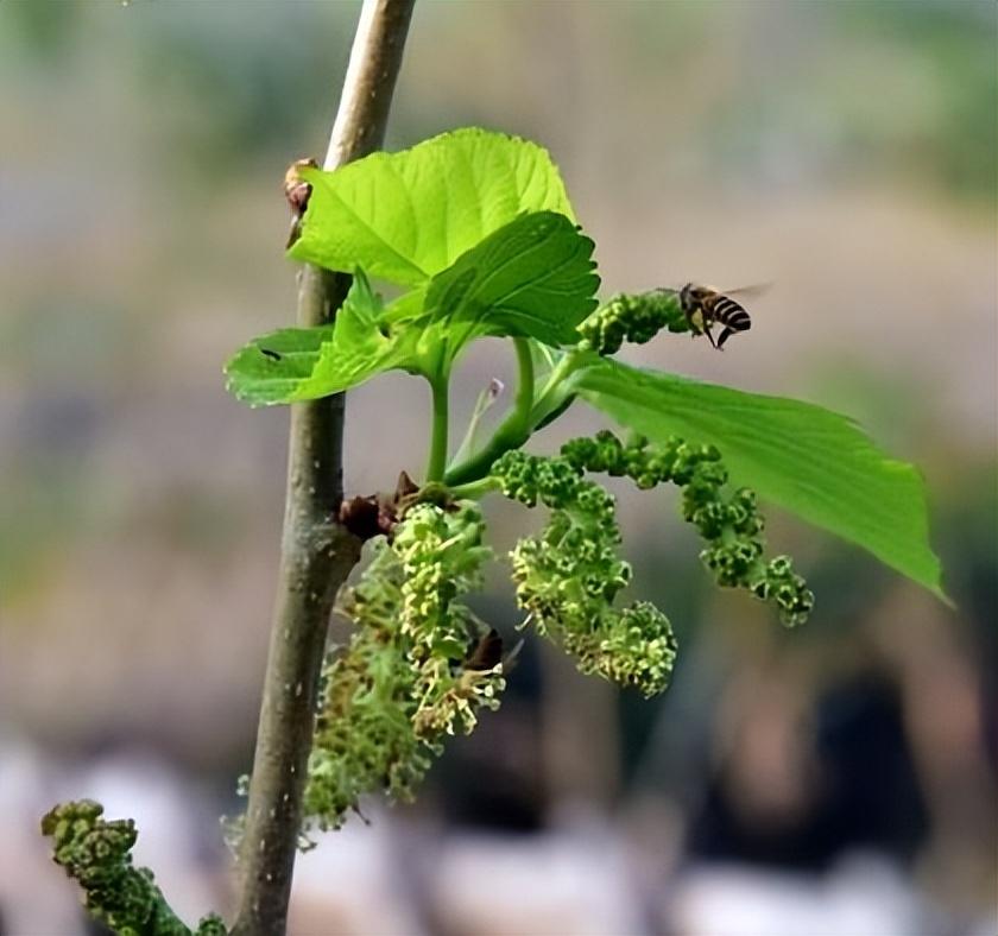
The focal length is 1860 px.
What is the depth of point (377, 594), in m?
0.29
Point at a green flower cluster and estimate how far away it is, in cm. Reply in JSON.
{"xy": [402, 664], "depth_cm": 28.9}
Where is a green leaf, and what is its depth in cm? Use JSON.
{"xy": [783, 459], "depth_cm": 28.0}
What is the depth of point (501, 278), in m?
0.25
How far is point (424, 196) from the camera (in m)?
0.25
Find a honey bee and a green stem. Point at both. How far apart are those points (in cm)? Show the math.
Honey bee: at (715, 310), depth ≈ 29.2 cm
Green stem: at (506, 428), depth ≈ 27.4 cm
Difference across the image ≈ 3.8 cm
Depth difference = 29.2 − 27.4 = 1.8 cm
Distance = √(difference across the image² + depth difference²) = √(3.8² + 1.8²) = 4.2 cm
